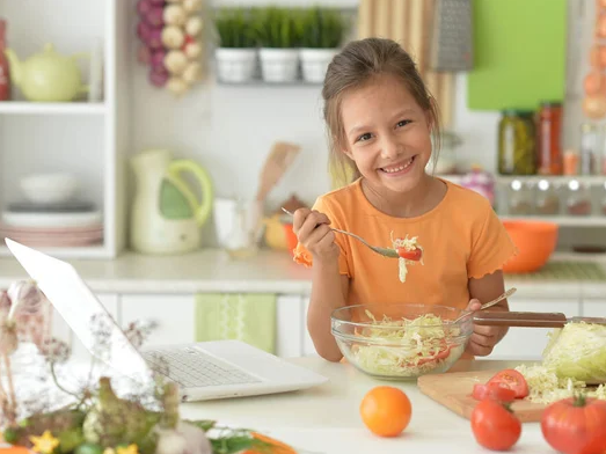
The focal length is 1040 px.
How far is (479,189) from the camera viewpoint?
3087 mm

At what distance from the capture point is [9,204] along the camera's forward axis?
3247 mm

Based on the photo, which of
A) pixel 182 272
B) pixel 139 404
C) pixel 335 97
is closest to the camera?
pixel 139 404

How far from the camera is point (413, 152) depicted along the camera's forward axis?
1.82 meters

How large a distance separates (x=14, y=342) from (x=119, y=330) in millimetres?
127

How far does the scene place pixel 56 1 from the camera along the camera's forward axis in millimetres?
3361

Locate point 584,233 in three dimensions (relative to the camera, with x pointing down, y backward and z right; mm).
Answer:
(20, -3330, 904)

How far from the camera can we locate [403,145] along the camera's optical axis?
5.96ft

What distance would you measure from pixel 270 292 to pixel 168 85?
0.90m

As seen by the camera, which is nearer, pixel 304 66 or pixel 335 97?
pixel 335 97

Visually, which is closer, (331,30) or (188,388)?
(188,388)

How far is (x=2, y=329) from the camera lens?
3.43 ft

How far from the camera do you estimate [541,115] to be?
3.21 m

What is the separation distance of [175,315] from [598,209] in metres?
1.37

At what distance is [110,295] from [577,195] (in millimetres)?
1428

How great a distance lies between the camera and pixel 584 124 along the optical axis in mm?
3230

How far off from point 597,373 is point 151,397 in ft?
2.39

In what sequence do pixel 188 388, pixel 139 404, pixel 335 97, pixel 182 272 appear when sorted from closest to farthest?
pixel 139 404 → pixel 188 388 → pixel 335 97 → pixel 182 272

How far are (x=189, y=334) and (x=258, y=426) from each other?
56.9 inches

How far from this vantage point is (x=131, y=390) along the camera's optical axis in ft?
3.49

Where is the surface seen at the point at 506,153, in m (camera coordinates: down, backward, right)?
(-0.23, -3.21, 0.63)

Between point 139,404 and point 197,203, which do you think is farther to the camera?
point 197,203

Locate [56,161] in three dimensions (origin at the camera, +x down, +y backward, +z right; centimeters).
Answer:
(-21, -343, -81)
